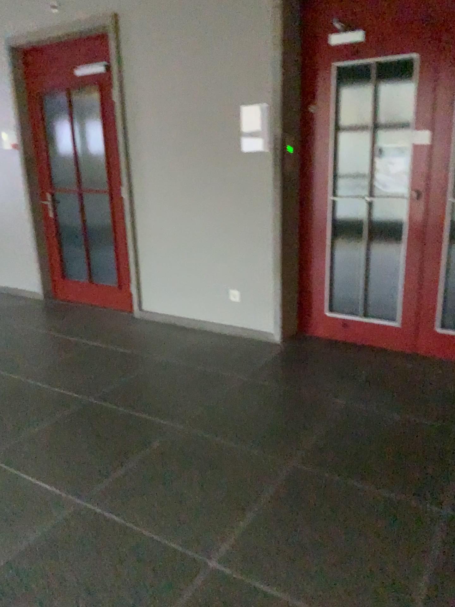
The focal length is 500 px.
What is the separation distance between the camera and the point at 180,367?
3.48 meters

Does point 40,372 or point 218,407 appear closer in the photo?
point 218,407

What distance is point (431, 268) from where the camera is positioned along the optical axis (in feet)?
11.0

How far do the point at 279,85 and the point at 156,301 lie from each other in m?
2.05

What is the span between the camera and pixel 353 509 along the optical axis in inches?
80.7

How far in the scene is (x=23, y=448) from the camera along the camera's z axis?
2.56 meters

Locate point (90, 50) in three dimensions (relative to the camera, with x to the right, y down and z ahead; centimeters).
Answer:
(-113, -205, 419)

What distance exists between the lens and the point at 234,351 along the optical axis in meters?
3.73

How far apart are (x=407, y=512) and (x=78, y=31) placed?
4228 mm

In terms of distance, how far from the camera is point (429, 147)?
316 centimetres

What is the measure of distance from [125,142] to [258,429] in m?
2.68

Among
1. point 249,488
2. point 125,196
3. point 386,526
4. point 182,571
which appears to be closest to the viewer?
point 182,571

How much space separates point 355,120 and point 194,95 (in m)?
1.19

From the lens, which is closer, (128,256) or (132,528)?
(132,528)

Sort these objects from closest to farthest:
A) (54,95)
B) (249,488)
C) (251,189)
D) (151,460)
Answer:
(249,488)
(151,460)
(251,189)
(54,95)

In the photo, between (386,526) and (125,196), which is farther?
(125,196)

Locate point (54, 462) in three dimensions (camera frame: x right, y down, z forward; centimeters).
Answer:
(-83, 80, 244)

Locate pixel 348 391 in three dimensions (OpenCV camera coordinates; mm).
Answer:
(740, 573, 3061)

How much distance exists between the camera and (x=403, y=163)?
3307 millimetres

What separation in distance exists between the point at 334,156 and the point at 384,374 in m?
1.53

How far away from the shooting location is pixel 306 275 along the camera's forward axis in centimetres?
384

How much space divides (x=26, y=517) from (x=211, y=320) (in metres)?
2.31

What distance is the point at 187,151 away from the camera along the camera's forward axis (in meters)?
3.88
